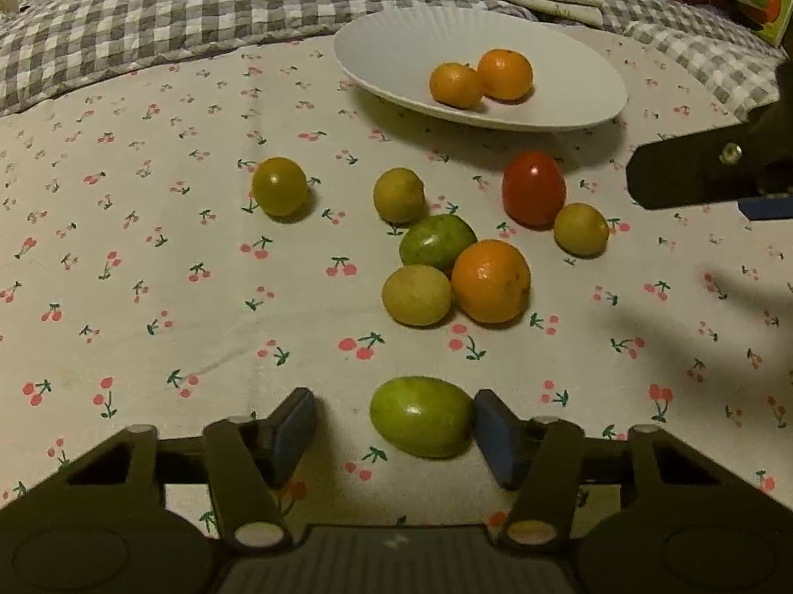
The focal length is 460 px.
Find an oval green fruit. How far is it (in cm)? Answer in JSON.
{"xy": [423, 416], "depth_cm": 13.9}
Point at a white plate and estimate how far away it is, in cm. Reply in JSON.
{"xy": [588, 77], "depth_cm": 30.6}
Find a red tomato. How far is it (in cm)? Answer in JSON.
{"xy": [533, 186], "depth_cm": 22.0}
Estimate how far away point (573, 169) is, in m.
0.269
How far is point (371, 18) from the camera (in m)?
0.328
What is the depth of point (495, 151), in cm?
28.0
